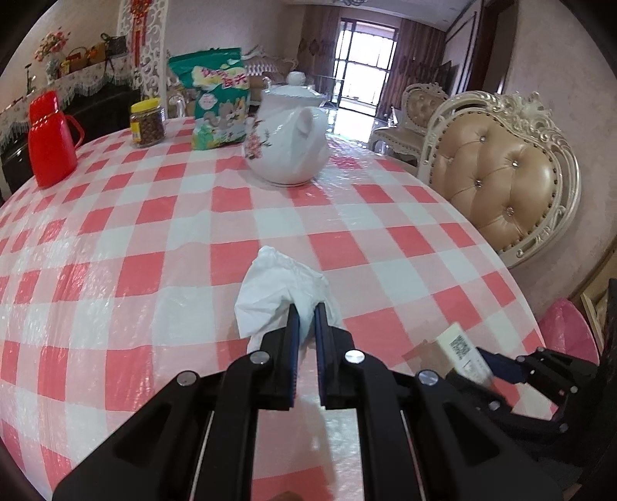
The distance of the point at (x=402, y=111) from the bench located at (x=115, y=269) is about 273.4 cm.
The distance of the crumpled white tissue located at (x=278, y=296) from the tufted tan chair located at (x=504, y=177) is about 62.9 cm.
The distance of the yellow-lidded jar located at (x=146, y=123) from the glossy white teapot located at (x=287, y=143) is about 38.1 cm.
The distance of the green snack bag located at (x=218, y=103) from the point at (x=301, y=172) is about 23.4 cm.
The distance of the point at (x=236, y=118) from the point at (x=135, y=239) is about 30.8 cm.
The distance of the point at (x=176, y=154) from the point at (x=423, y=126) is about 242.5 cm.
